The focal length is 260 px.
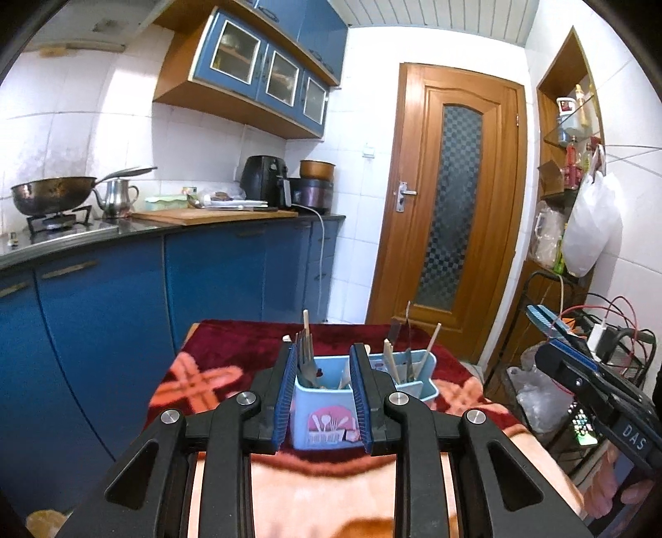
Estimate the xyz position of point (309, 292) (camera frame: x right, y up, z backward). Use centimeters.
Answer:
(-9.7, -5.4, -151.2)

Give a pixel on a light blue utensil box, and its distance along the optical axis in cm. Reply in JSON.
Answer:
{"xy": [326, 414], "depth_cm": 25.4}

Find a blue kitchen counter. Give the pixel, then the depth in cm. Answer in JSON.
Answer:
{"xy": [166, 231], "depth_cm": 57.7}

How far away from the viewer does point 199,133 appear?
3.370ft

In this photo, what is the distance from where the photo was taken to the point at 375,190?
153.6 centimetres

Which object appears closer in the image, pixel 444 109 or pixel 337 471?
pixel 337 471

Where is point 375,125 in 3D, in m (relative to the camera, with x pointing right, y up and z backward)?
(0.320, 1.024, -1.410)

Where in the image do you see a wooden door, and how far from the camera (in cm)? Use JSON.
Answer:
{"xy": [451, 207], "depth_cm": 133.0}

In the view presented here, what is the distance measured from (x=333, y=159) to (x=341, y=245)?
0.600 metres

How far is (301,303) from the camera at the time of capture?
1.457 m

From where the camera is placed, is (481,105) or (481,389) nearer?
(481,389)

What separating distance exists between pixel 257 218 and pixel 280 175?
19.60 inches

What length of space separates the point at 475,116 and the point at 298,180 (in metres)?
1.188

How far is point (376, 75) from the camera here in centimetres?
129.3

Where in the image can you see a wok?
[53,194]

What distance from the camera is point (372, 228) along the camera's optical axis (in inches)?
63.36

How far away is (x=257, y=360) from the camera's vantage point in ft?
1.427

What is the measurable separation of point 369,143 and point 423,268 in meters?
0.870

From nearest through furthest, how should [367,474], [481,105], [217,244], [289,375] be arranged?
[289,375] < [367,474] < [217,244] < [481,105]

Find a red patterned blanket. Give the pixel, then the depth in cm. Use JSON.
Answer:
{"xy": [232, 356], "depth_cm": 43.0}

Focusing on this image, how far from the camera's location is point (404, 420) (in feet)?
0.224

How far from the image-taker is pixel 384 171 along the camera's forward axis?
1.479 metres
